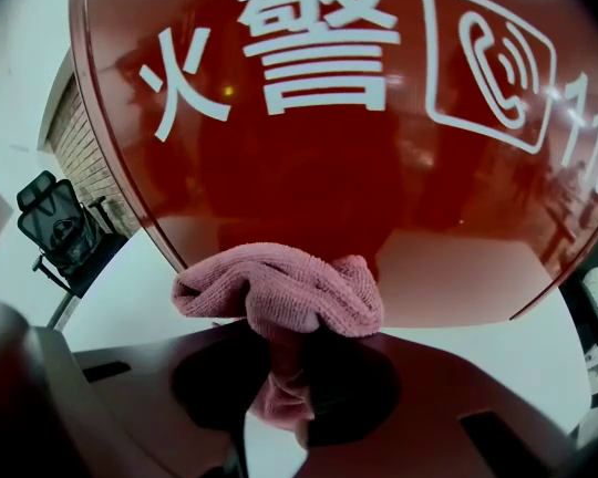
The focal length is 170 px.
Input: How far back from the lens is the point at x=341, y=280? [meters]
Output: Around 0.078 meters.
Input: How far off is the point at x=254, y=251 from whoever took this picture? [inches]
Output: Around 3.1 inches.
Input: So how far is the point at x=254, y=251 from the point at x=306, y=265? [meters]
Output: Around 0.026 meters.
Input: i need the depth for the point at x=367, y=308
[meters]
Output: Around 0.076 meters.
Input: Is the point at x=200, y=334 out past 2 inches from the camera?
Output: Yes.
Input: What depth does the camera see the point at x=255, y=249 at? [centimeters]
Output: Around 7.9 centimeters.
